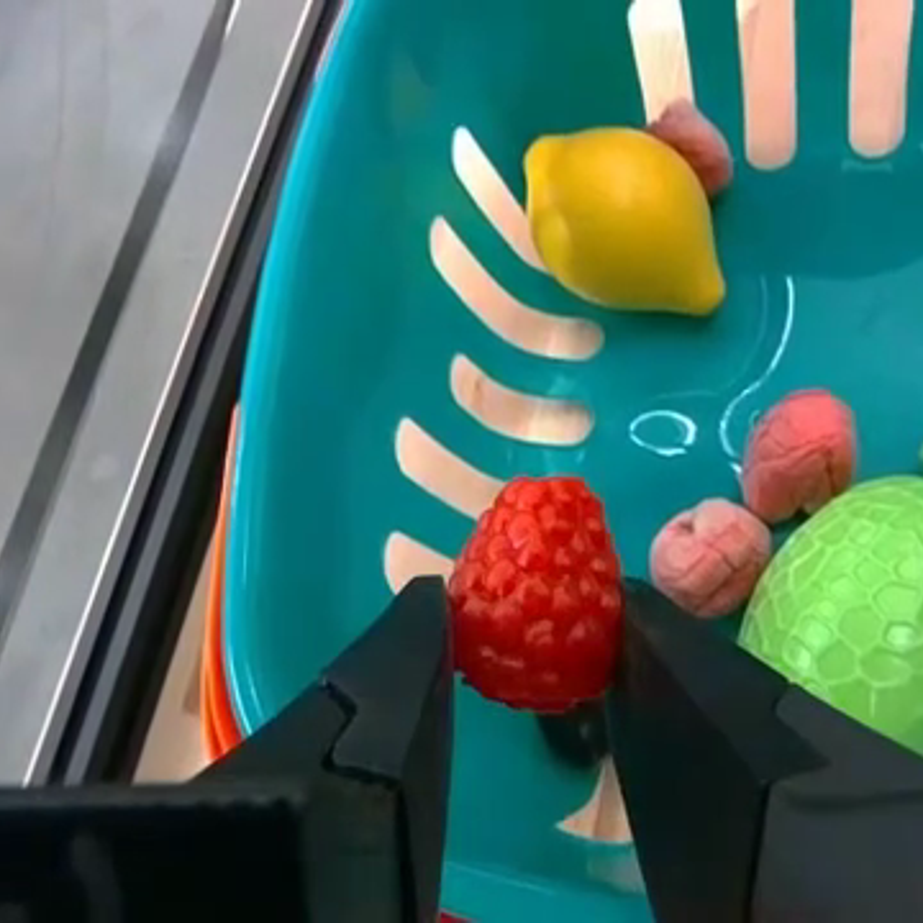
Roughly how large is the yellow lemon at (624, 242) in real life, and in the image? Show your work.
Real size ~ 4.6 cm
Endpoints: (608, 126), (634, 311)
Size in pixels = sqrt((634 - 608)**2 + (311 - 126)**2) = 187 px
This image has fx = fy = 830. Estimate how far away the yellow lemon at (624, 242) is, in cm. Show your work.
Distance = focal length * real size / size in pixels = 830 * 4.6 / 187 = 20.4 cm
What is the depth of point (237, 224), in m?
0.293
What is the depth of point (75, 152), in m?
1.888
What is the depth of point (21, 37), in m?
2.159
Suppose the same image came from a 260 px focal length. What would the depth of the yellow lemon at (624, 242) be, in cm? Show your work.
Distance = focal length * real size / size in pixels = 260 * 4.6 / 187 = 6.4 cm
